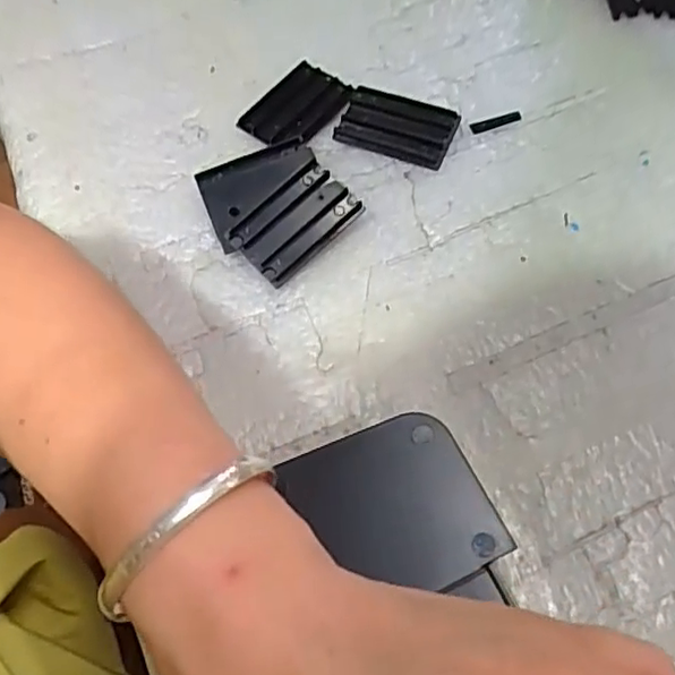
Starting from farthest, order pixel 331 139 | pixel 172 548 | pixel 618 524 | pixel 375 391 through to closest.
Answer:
pixel 331 139 → pixel 375 391 → pixel 618 524 → pixel 172 548

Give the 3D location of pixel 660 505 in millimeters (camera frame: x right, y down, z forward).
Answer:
(120, 63, 257)

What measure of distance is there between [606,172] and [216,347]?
0.200m

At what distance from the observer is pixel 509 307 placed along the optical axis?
0.296 m

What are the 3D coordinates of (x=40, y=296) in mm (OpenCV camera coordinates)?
(-94, -13, 218)

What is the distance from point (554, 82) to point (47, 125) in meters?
0.261

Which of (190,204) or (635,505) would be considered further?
(190,204)

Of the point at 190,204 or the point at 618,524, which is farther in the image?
the point at 190,204

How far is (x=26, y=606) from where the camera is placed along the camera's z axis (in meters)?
0.325

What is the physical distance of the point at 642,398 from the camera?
0.276 metres

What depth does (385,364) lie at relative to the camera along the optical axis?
29.0 centimetres

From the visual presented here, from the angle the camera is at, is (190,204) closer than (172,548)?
No

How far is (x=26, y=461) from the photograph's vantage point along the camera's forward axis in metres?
0.205

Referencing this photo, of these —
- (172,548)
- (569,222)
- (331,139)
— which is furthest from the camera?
(331,139)

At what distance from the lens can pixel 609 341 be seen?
287 millimetres

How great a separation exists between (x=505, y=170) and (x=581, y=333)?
0.092m

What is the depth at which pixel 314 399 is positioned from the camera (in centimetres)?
28.4

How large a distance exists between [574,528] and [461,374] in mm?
73

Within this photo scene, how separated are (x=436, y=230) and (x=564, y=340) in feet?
0.252

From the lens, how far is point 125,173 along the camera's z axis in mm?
340

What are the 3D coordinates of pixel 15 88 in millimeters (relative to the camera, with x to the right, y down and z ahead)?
(-172, -133, 369)

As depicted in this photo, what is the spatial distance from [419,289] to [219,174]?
0.110 m

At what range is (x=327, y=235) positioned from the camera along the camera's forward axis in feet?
1.032
